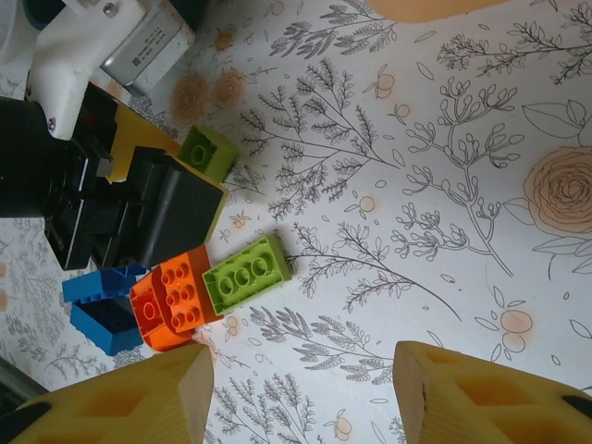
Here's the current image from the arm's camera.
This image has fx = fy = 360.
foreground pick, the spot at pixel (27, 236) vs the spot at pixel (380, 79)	spot at pixel (380, 79)
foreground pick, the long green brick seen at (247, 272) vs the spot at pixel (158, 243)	spot at pixel (158, 243)
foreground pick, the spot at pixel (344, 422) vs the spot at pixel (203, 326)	spot at pixel (344, 422)
